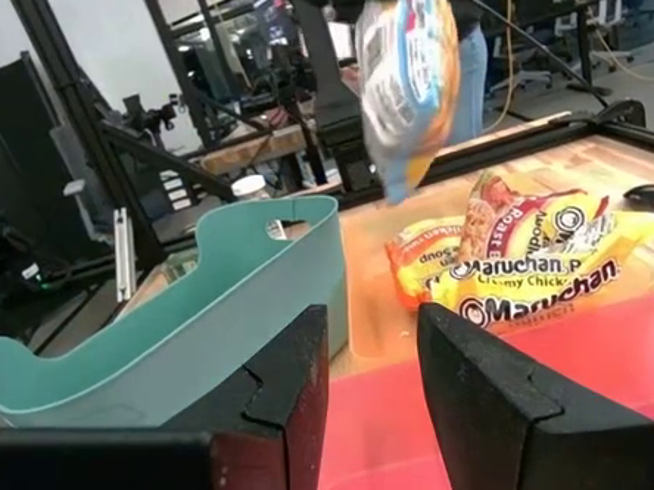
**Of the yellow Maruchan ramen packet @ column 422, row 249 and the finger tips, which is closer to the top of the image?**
The yellow Maruchan ramen packet @ column 422, row 249 is closer to the top edge than the finger tips.

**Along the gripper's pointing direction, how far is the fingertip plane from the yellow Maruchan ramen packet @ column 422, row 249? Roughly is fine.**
The approach-axis offset between the TCP and the yellow Maruchan ramen packet @ column 422, row 249 is 31 cm.

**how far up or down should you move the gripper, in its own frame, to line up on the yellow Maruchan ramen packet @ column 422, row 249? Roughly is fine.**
For the arm to point straight at the yellow Maruchan ramen packet @ column 422, row 249, its up/down shift in the tool frame is 9 cm down.

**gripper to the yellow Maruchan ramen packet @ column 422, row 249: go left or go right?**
To center on the yellow Maruchan ramen packet @ column 422, row 249, the arm must translate right.

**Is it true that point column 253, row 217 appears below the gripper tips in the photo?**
No.

